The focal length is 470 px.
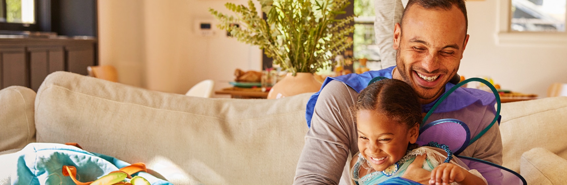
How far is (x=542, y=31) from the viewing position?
525cm

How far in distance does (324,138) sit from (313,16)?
0.73 meters

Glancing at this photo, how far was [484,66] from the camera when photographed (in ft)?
17.8

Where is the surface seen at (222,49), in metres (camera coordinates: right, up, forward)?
(-0.80, 0.56, 6.15)

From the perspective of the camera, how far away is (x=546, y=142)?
4.86ft

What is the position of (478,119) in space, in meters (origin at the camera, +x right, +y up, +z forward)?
(0.50, -0.07, 1.18)

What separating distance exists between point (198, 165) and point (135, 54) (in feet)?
14.4

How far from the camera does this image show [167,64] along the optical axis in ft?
19.6

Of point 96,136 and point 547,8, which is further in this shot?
point 547,8

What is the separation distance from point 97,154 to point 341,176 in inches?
29.4

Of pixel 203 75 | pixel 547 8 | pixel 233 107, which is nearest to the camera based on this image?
pixel 233 107

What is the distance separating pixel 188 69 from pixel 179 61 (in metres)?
0.17

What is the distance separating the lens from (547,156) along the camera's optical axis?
1.34m

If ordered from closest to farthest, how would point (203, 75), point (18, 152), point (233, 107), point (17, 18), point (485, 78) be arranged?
point (18, 152) → point (233, 107) → point (485, 78) → point (17, 18) → point (203, 75)

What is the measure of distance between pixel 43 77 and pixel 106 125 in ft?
8.92

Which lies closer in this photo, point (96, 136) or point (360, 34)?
point (96, 136)

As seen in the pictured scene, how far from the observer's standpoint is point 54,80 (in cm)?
158

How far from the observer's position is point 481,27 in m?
5.40

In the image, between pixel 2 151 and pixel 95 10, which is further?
pixel 95 10

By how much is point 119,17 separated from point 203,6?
1.23 metres

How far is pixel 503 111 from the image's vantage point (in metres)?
1.54

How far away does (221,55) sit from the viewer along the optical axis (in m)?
6.16

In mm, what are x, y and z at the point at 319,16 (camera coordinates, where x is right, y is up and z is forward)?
(141, 295, 1815)
